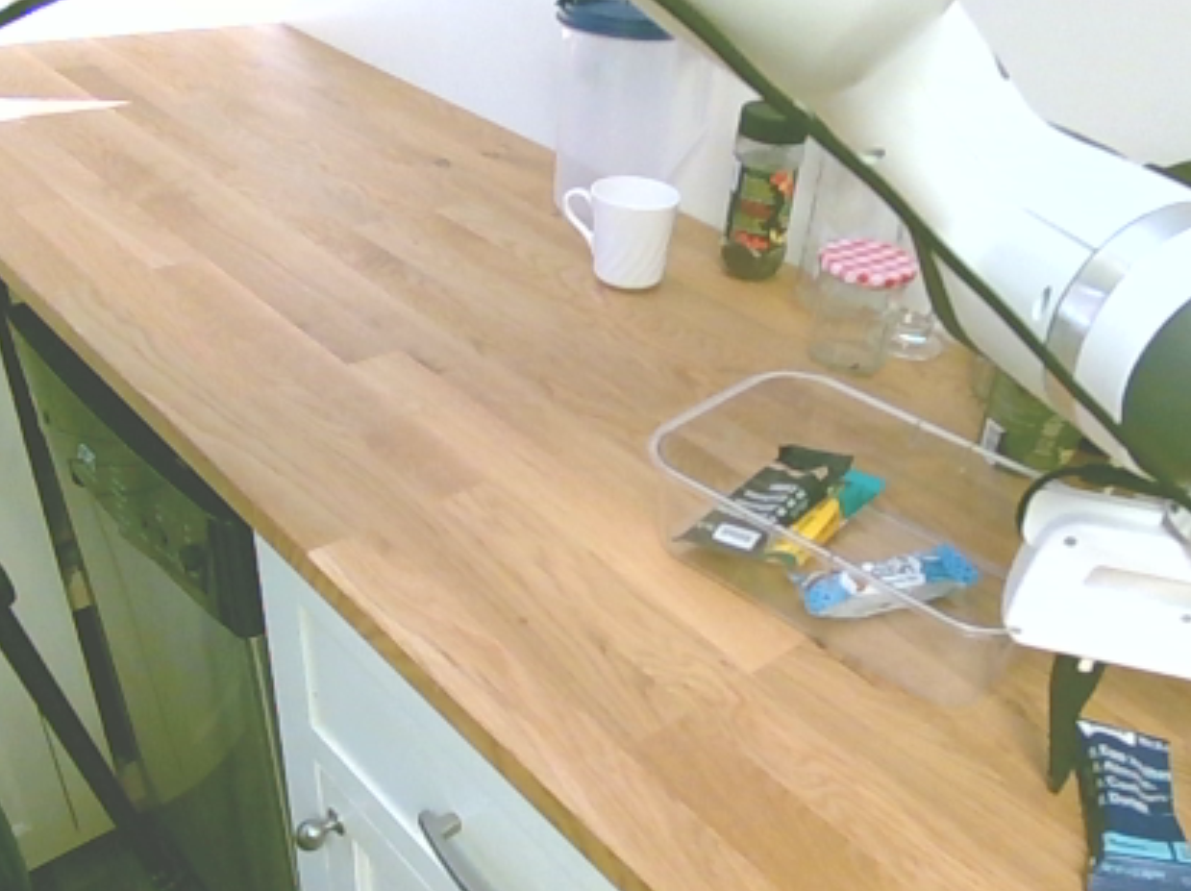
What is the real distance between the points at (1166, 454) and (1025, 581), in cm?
14.5
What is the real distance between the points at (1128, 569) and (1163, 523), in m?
0.026
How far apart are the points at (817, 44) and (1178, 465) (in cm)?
20.8
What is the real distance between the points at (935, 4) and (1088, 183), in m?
0.176
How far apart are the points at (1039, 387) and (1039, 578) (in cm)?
11.9
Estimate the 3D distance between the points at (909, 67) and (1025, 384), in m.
0.132
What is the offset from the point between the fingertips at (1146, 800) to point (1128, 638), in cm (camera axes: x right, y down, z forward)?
-4.0, -9.0, -7.0
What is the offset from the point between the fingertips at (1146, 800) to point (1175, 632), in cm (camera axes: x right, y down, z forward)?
-2.3, -9.4, -7.8
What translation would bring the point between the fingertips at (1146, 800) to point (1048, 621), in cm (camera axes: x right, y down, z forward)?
-7.5, -9.8, -6.2
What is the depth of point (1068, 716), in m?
0.567
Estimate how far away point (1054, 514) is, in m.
0.511
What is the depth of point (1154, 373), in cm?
37.3
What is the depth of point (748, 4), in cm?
26.6
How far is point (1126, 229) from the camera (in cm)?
39.6
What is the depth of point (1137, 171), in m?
0.425
